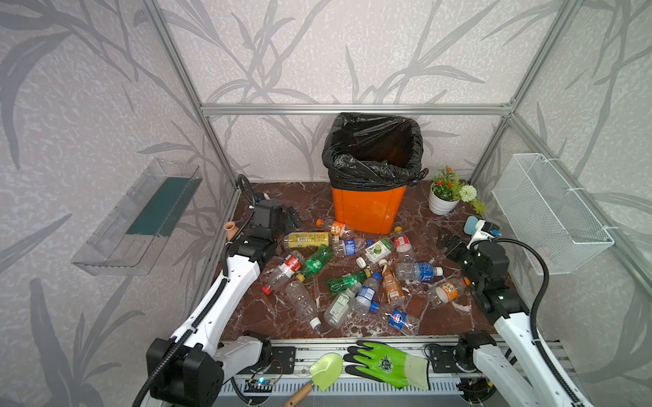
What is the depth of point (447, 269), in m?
0.938
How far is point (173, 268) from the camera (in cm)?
84.5
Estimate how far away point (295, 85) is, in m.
0.912
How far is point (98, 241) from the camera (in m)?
0.582
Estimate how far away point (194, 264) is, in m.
0.955
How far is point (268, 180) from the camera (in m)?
1.260
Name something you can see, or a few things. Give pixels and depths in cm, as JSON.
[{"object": "crushed Pepsi bottle front", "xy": [402, 321], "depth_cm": 77.3}, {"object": "amber tea bottle", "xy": [393, 291], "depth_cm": 82.7}, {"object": "black bin liner bag", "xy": [361, 152], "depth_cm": 102.7}, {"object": "green work glove", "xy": [381, 362], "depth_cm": 73.1}, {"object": "clear unlabelled white cap bottle", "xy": [301, 299], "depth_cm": 81.6}, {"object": "small green soda bottle", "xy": [333, 286], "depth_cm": 83.7}]
